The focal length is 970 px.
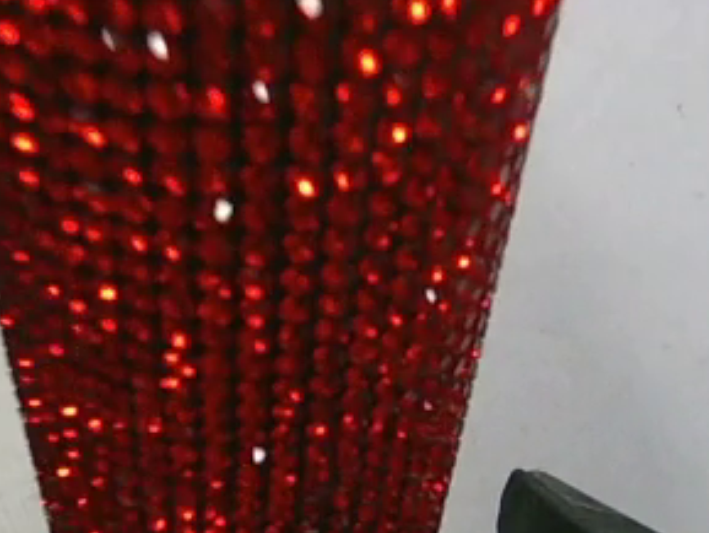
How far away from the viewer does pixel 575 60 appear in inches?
21.87

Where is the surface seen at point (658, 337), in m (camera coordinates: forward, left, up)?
(0.524, -0.157, -0.038)

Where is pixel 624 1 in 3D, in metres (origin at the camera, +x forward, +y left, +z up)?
(0.568, -0.146, 0.144)

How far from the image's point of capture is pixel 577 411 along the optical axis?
1.667ft

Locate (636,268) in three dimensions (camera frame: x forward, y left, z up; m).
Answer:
(0.532, -0.146, -0.003)

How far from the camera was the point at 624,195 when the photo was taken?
541 millimetres

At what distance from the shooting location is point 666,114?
0.556 m

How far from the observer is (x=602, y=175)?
542mm

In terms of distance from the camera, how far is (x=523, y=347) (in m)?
0.512

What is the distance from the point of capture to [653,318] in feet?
1.728

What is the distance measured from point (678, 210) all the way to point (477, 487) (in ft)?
0.607

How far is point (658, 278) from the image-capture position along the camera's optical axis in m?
0.532

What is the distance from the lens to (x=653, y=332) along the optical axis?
0.525m
